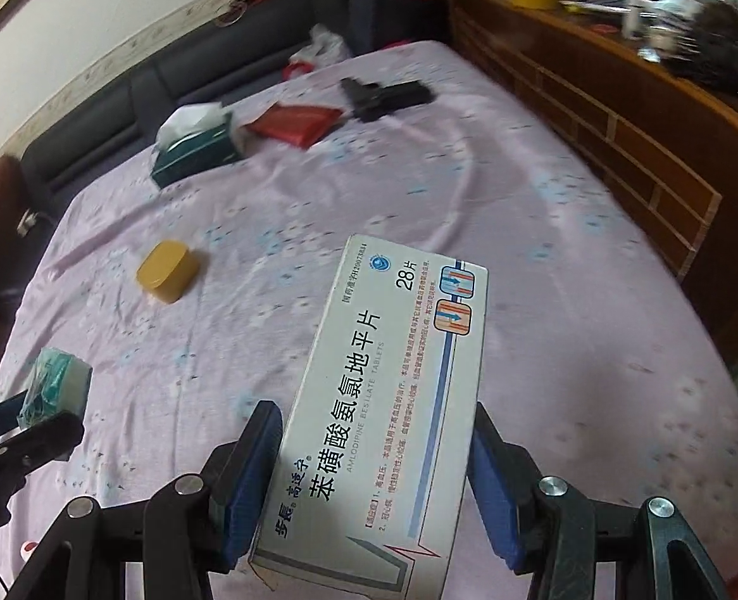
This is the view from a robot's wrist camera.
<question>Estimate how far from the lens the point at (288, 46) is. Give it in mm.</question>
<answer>Around 1227 millimetres.</answer>
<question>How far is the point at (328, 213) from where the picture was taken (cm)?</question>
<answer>Around 40.0 centimetres.</answer>
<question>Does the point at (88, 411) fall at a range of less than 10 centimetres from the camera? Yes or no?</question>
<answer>No.</answer>
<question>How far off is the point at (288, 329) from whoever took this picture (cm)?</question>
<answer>Around 32.5 centimetres.</answer>
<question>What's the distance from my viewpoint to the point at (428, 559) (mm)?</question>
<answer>Around 81 millimetres.</answer>
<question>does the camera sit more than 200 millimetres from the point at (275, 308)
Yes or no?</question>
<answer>Yes.</answer>
